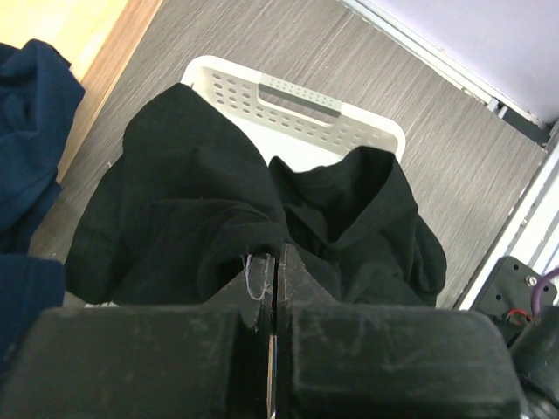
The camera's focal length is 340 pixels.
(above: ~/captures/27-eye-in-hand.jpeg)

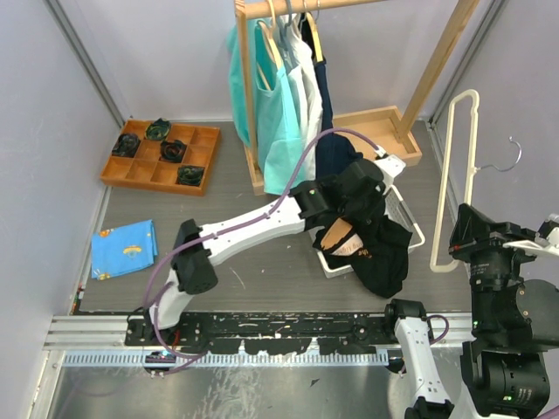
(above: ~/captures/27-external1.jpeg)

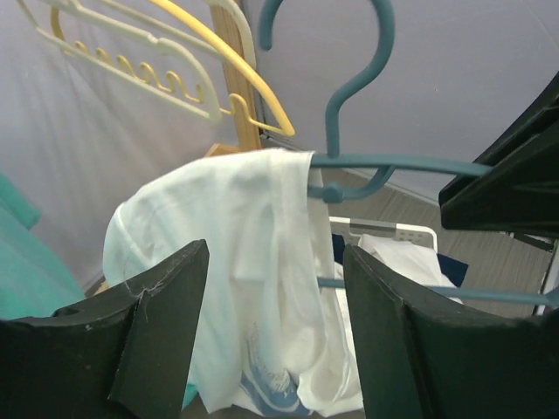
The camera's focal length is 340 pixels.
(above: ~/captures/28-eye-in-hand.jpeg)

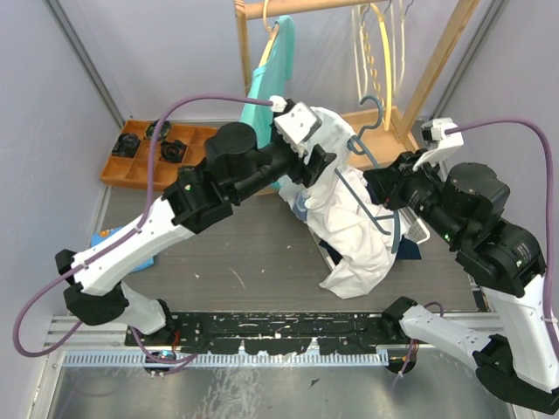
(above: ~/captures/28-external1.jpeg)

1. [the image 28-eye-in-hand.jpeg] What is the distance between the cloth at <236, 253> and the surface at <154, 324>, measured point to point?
5.1in
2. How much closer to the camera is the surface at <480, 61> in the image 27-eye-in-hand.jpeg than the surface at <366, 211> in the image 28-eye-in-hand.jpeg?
10.7in
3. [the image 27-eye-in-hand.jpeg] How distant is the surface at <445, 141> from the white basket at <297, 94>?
8.1in
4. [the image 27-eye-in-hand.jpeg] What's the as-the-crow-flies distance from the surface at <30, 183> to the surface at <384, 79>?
15.0in
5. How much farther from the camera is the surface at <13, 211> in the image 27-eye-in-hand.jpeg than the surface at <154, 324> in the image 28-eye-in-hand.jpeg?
7.1in
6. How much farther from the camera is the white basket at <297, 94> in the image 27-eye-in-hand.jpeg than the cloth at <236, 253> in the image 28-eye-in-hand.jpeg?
3.7in
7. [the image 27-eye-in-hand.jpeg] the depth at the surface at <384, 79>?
16.1in
